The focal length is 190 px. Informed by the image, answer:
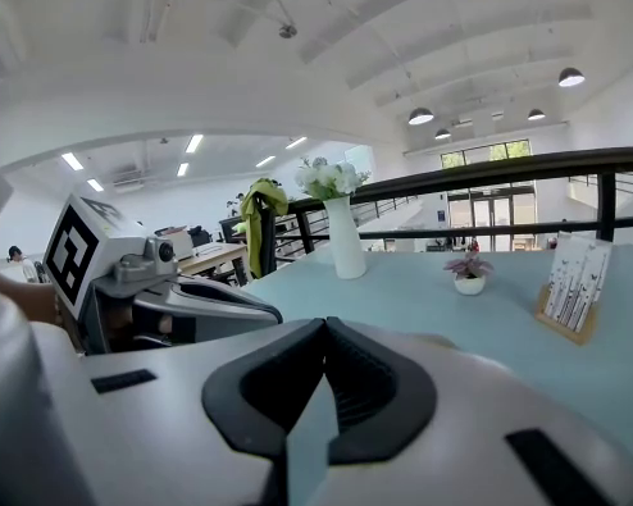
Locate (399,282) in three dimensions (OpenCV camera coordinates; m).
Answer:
(0.213, 0.080, 0.480)

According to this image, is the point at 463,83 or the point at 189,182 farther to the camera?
the point at 189,182

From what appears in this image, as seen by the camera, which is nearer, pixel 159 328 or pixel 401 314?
pixel 159 328

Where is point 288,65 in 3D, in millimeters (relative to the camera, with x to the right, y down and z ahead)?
(-581, -3446, 2623)

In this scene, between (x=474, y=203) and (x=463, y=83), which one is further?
(x=474, y=203)

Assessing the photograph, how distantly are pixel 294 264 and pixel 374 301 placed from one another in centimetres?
45.3

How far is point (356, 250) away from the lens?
559 millimetres

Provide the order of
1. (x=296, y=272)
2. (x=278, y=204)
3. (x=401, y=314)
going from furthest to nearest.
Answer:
(x=278, y=204), (x=296, y=272), (x=401, y=314)

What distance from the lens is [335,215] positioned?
0.540 meters

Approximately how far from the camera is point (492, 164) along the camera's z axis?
43.3 cm

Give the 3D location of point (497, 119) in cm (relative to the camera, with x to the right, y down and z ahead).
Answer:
(532.9, -373.4, 346.7)

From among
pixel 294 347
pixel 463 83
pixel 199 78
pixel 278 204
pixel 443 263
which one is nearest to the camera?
pixel 294 347

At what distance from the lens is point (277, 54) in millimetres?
2265

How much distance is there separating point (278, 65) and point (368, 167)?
3.395m

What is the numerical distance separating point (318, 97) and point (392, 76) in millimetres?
1891

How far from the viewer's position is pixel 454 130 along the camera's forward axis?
454.8cm

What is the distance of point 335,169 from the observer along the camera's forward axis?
1.504 feet

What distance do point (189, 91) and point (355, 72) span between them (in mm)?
3402

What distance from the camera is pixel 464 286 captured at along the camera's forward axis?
1.082 ft

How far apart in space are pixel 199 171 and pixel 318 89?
424.6 centimetres

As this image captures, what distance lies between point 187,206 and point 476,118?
364.60 inches

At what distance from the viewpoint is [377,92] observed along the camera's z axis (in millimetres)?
3846

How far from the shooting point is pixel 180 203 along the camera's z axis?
16.983ft
